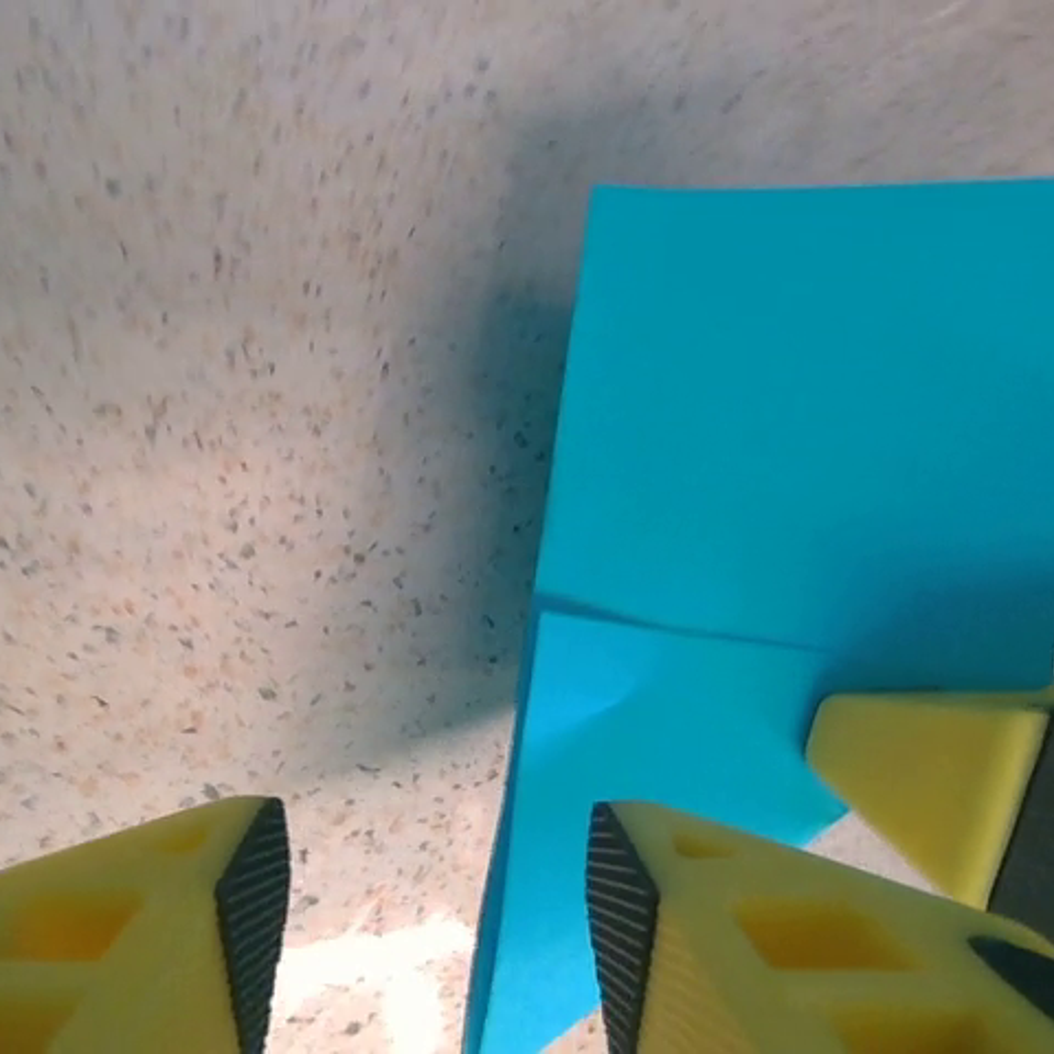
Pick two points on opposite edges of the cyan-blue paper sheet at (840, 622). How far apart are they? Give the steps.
Actual size ≈ 9.9 cm
Opposite edges: (538, 576), (1052, 655)
Size in the image = √((1052 - 538)² + (655 - 576)²) = 520 px
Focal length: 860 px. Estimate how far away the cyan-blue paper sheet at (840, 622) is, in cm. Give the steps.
Distance from the camera = focal length × actual size / size in the image = 860 × 9.9 / 520 = 16.4 cm
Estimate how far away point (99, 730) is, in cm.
19.3
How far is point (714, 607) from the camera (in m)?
0.172
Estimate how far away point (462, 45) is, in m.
0.236
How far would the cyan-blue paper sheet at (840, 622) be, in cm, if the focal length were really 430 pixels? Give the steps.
Distance from the camera = focal length × actual size / size in the image = 430 × 9.9 / 520 = 8.2 cm
